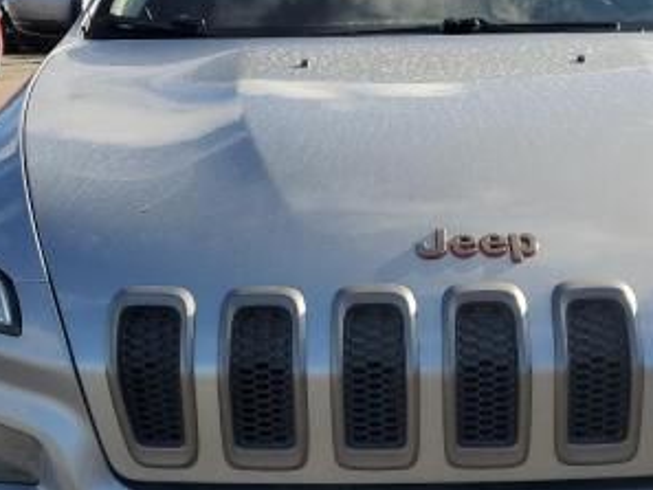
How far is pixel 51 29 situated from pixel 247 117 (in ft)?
5.88

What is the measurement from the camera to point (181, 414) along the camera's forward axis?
1.80m

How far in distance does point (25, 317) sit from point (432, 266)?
66 centimetres

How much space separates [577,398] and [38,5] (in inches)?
107

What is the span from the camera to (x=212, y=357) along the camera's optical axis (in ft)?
5.82

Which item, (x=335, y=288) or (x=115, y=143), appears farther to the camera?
(x=115, y=143)

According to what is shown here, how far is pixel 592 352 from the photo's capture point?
1739 mm

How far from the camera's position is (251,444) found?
1790 mm

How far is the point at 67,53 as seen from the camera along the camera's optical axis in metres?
3.05

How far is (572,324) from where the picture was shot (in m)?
1.75

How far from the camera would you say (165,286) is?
184 centimetres

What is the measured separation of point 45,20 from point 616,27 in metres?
1.90

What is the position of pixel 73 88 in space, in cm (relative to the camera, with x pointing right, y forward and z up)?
(-57, 267, 35)

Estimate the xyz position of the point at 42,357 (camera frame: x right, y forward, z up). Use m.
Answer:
(-0.45, 1.86, -0.18)

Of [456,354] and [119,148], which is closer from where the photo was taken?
[456,354]

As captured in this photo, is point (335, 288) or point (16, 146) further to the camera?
point (16, 146)

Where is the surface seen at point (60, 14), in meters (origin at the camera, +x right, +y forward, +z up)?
(-0.86, 3.87, 0.75)

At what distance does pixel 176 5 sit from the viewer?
3.31 metres

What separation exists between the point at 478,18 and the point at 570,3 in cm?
28

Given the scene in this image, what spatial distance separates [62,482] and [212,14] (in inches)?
68.5

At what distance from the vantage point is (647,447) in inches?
68.6
